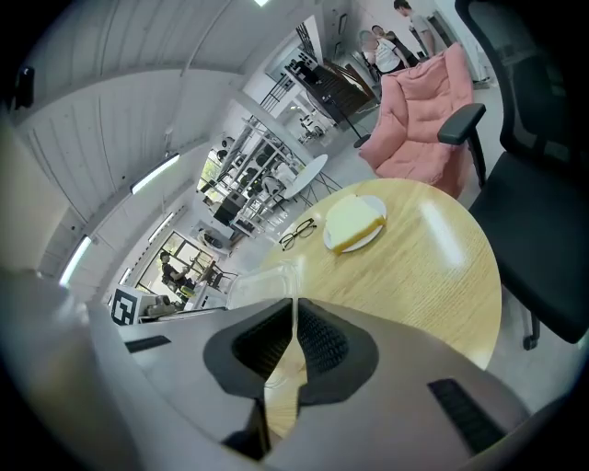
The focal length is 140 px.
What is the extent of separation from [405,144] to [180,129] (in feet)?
11.840

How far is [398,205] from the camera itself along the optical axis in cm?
22.9

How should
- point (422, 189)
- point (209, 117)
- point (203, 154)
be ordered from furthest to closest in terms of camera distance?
point (203, 154), point (209, 117), point (422, 189)

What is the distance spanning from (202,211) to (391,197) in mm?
5630

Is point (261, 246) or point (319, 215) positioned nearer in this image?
point (319, 215)

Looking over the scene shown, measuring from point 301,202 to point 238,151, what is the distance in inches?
92.20

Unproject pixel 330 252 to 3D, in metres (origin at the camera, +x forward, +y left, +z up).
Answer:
(0.294, -0.075, -0.049)

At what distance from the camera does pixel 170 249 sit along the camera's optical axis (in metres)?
4.186

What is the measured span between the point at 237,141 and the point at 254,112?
72.5 cm

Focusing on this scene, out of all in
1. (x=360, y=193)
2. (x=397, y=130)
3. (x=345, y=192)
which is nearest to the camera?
(x=360, y=193)

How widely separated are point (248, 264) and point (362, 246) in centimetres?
299.8

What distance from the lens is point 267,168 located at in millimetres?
3208

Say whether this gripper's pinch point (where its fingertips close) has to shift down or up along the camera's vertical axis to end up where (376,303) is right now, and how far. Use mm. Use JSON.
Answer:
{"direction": "down", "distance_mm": 48}

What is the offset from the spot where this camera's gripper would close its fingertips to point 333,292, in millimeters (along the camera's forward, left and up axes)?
(119, -73, -57)

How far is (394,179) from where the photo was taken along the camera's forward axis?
10.70 inches

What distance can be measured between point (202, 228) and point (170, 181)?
2099 millimetres

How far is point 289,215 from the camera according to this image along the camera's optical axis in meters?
2.685

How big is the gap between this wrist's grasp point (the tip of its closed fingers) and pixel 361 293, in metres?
0.141

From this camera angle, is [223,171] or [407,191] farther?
[223,171]

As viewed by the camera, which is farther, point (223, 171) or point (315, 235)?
point (223, 171)

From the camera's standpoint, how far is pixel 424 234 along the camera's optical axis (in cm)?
16.4

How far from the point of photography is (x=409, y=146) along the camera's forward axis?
667mm

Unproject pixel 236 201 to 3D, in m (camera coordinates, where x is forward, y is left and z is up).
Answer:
(3.140, 1.402, 0.664)

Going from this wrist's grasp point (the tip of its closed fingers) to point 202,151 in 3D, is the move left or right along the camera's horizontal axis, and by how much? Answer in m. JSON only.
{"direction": "left", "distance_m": 2.635}

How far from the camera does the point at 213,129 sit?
2835 mm

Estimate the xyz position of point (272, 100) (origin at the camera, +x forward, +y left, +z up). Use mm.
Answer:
(5117, 1082, 6066)

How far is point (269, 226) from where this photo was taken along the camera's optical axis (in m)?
3.286
